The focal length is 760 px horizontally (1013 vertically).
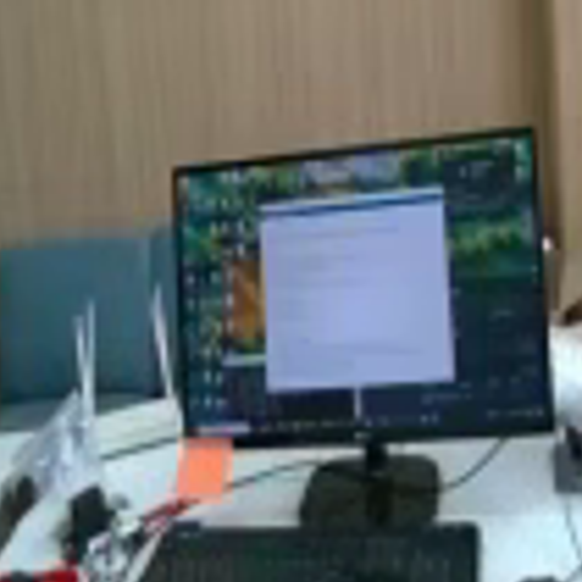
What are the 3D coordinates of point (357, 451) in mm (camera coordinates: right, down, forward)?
(110, 192, 1253)

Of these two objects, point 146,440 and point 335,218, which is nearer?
point 335,218

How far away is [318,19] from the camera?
8.574 feet

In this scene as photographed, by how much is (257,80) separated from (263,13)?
17.8 centimetres

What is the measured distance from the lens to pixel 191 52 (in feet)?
8.801

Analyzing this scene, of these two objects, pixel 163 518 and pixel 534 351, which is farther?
pixel 163 518

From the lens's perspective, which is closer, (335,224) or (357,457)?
(335,224)

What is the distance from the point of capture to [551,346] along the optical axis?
1.035 m

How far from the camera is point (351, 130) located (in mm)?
2655

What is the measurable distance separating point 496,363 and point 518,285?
0.286 feet

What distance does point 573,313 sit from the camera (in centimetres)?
218.3

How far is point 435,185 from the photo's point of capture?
105.8 centimetres

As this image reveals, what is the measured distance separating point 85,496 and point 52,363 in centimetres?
160.7

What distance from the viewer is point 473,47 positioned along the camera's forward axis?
257.2 centimetres

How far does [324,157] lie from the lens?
1096 millimetres

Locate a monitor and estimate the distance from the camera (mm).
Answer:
[363, 291], 1095 mm

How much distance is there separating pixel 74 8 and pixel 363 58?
1033 millimetres

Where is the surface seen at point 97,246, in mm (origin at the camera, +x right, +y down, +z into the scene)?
(-657, -122, 2676)
